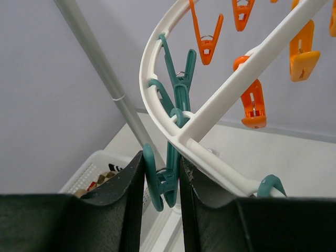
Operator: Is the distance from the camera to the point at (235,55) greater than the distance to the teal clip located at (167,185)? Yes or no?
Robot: yes
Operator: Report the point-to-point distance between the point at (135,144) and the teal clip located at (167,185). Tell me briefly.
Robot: ~0.672 m
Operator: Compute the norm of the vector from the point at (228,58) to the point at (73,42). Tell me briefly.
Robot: 0.561 m or so.
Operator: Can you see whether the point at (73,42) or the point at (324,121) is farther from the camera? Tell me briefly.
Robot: the point at (73,42)
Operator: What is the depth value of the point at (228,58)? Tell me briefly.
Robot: Its depth is about 0.542 m.
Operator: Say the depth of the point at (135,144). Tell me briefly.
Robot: I'd say 0.801 m.
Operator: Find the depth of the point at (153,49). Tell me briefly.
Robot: Its depth is about 0.170 m.
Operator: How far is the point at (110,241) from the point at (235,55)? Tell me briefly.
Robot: ~0.550 m
